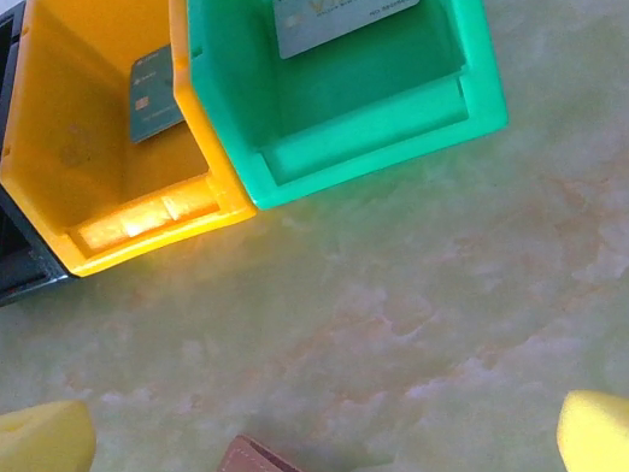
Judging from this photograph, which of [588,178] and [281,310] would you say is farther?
[281,310]

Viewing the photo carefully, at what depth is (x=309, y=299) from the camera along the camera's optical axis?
0.236 meters

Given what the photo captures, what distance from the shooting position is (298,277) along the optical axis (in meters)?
0.243

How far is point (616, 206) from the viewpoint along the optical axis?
0.193 meters

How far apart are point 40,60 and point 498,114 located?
263mm

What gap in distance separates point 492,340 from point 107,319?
0.221 metres

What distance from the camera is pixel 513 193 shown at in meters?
0.212

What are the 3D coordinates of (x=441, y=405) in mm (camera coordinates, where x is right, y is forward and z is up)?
(53, 195, -71)

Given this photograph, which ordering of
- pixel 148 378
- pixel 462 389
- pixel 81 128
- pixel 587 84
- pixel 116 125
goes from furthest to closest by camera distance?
pixel 116 125
pixel 81 128
pixel 148 378
pixel 587 84
pixel 462 389

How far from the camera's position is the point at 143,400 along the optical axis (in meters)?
0.257

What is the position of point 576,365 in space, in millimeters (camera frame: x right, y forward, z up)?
(102, 180, -50)

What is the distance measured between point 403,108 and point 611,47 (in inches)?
4.23

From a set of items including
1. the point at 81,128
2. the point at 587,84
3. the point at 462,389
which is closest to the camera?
the point at 462,389

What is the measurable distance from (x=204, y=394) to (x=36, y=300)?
0.520 feet

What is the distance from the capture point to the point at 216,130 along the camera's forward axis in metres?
0.211

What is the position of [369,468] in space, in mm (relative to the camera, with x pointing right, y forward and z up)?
(23, 199, -99)

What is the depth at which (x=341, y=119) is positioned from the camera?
0.673 ft

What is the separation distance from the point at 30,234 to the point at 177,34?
136 millimetres

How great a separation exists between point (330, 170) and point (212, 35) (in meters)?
0.083

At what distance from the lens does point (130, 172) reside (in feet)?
1.017

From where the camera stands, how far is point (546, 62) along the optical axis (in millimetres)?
226

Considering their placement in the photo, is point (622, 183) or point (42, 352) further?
point (42, 352)

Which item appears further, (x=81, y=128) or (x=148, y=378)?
(x=81, y=128)
